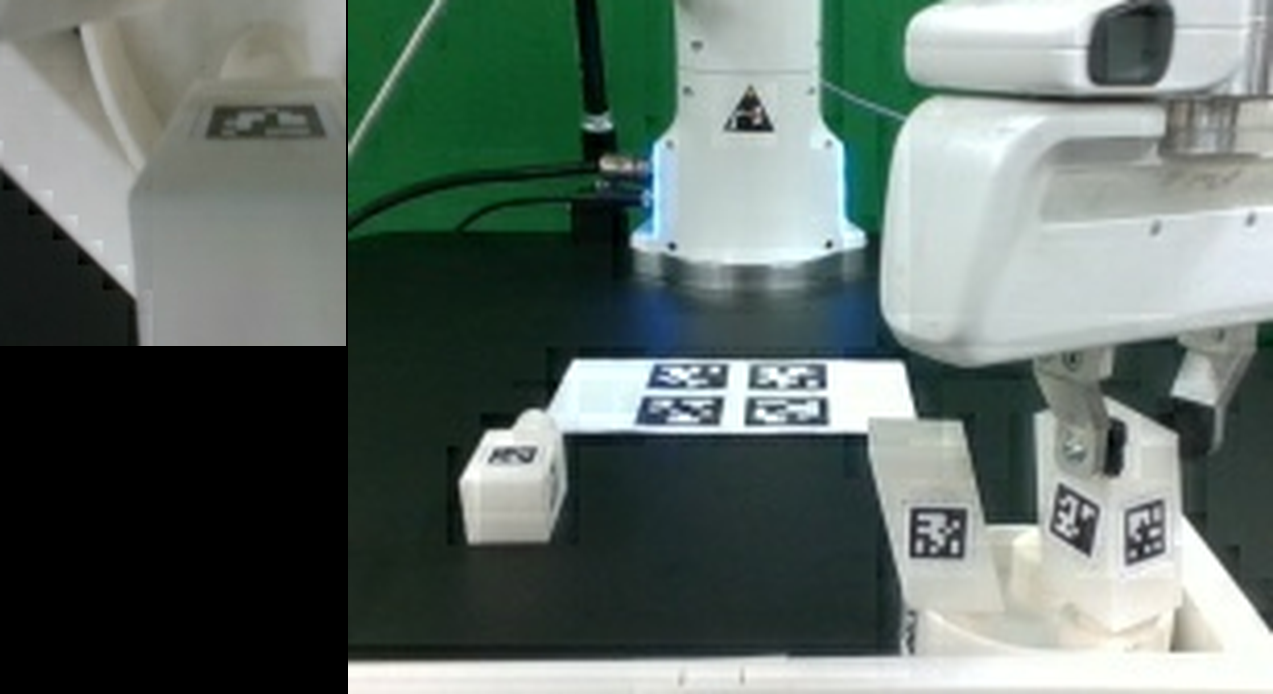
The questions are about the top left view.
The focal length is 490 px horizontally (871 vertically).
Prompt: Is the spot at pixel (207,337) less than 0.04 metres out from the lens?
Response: No.

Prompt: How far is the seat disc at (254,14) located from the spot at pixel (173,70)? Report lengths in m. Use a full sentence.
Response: The Euclidean distance from the seat disc at (254,14) to the spot at pixel (173,70) measures 0.027 metres.

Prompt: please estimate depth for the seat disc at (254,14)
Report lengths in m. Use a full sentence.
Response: Measured from the camera, the seat disc at (254,14) is 0.148 metres away.

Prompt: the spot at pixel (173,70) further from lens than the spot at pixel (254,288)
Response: Yes.

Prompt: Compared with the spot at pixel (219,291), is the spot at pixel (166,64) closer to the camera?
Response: No.

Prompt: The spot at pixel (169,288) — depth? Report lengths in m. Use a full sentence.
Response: From the lens, the spot at pixel (169,288) is about 0.065 metres away.

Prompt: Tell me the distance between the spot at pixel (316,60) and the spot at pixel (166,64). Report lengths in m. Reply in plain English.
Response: Straight-line distance, the spot at pixel (316,60) to the spot at pixel (166,64): 0.046 metres.

